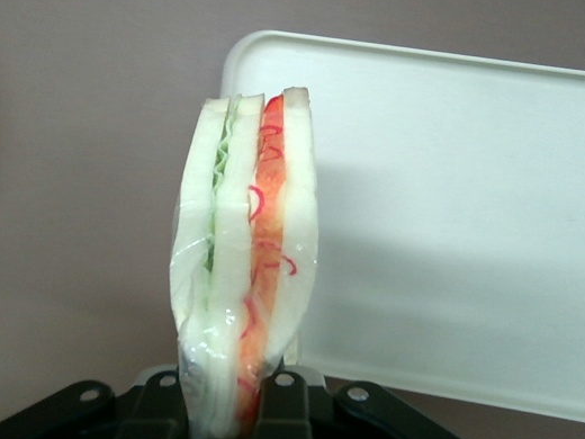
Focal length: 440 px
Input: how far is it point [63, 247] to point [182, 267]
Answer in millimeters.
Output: 282
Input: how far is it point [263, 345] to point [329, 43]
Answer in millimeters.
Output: 267
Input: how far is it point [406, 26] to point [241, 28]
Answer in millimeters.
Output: 126
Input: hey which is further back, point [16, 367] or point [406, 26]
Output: point [16, 367]
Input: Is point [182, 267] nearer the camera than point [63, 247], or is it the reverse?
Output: point [182, 267]
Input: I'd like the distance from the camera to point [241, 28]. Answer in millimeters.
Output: 334
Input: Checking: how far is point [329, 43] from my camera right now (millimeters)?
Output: 330
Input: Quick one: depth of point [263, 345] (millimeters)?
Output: 128
